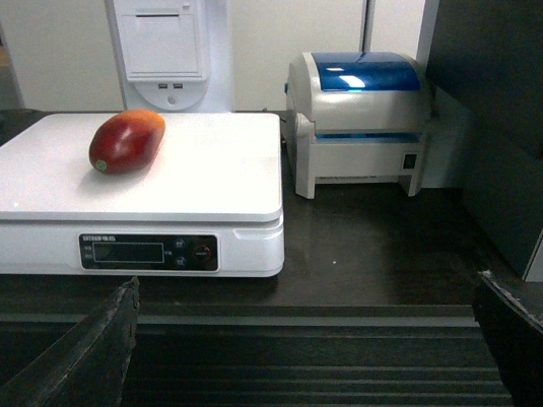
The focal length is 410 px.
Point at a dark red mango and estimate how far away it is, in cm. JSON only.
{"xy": [126, 142], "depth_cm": 40.8}
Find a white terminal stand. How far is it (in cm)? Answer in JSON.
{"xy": [166, 30], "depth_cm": 59.5}
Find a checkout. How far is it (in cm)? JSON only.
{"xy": [337, 376], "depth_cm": 43.0}
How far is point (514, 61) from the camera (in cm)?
32.3
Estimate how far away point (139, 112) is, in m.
0.459
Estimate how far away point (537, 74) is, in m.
0.294
